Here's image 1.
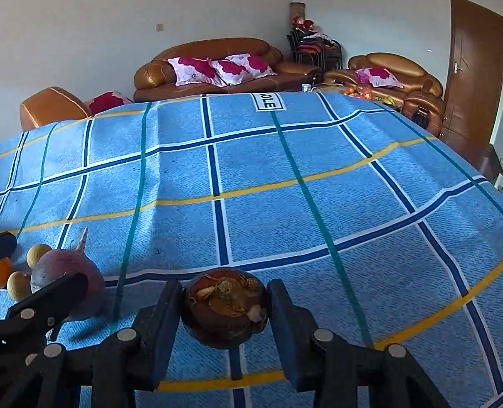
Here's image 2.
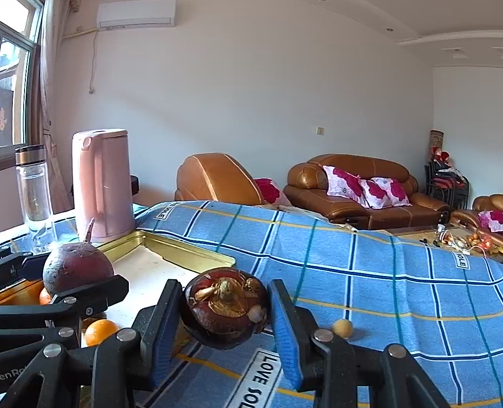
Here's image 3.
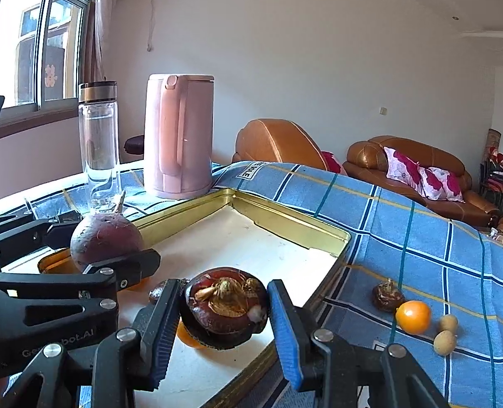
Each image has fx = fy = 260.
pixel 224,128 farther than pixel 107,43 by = 79.0 centimetres
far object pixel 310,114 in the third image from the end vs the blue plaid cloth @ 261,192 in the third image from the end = pixel 310,114 in the third image from the end
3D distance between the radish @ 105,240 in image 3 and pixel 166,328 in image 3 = 7.8 centimetres
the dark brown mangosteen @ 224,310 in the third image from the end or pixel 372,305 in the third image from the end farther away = pixel 372,305 in the third image from the end
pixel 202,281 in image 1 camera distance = 10.8 centimetres
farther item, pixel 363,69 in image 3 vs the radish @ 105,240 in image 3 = pixel 363,69 in image 3
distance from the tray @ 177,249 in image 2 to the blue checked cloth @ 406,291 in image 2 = 37.6 centimetres
